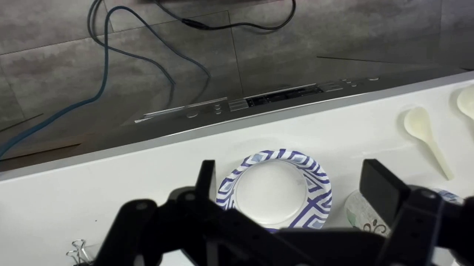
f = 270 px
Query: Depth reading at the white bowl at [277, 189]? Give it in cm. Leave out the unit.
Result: 37.6
